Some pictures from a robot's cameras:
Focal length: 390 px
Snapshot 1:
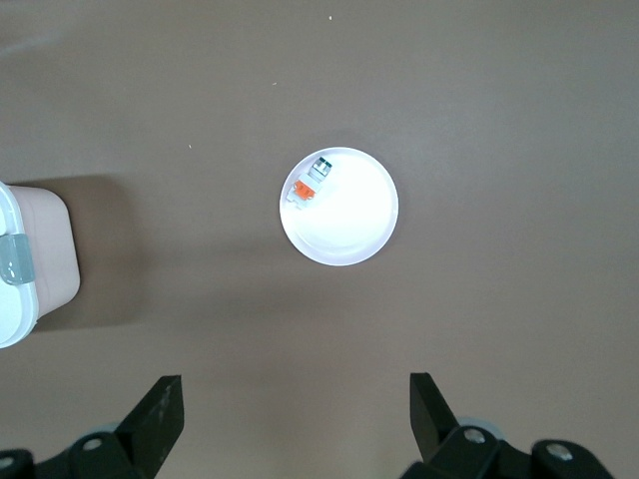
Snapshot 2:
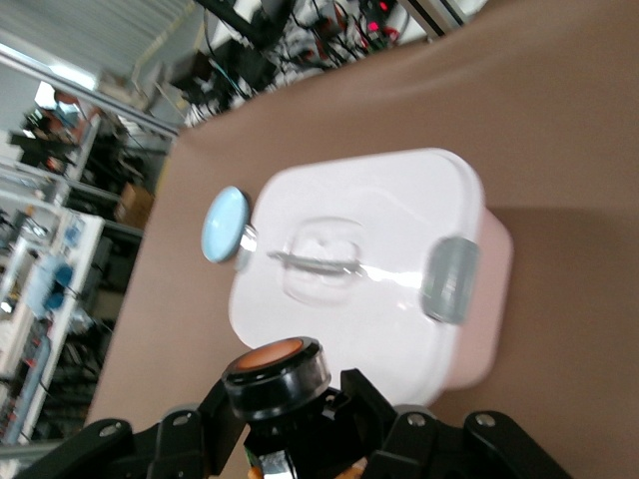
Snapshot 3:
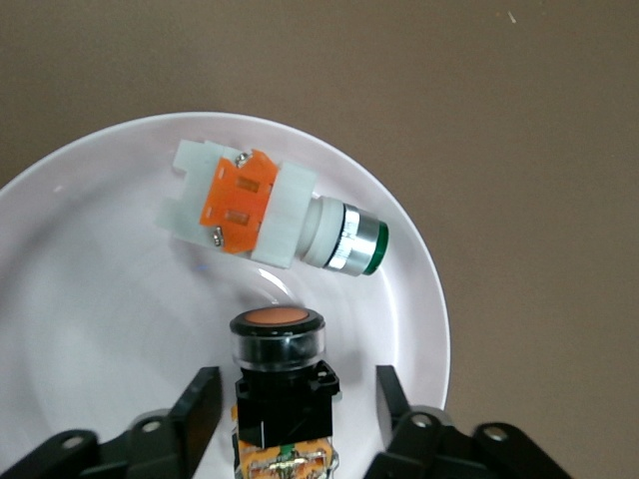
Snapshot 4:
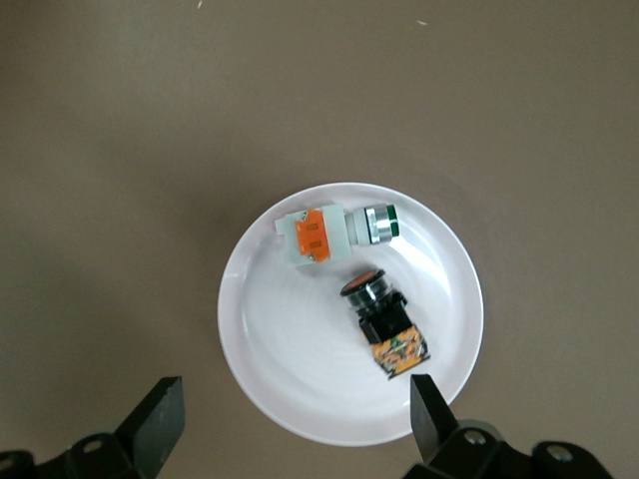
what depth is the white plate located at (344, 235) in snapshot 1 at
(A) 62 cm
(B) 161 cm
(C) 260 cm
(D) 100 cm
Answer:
(A)
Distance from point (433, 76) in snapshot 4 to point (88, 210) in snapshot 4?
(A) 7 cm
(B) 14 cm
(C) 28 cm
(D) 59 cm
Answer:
(C)
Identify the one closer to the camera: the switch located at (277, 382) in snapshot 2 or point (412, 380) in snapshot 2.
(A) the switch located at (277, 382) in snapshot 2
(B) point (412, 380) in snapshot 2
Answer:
(A)
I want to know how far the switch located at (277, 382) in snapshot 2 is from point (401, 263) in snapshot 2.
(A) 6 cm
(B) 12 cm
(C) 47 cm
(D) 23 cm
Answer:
(D)
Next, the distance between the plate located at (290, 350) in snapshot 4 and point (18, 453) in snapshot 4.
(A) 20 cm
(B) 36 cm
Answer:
(A)
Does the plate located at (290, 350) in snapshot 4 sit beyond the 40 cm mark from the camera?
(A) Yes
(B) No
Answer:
(B)
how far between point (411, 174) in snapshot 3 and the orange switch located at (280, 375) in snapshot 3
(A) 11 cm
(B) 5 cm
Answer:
(A)
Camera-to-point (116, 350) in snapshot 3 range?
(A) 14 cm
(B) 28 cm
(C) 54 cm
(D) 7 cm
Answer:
(A)
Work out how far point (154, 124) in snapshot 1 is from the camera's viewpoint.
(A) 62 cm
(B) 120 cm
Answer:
(A)
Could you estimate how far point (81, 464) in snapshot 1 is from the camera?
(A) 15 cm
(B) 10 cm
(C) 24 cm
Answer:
(B)
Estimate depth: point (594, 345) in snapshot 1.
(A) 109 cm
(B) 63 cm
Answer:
(B)
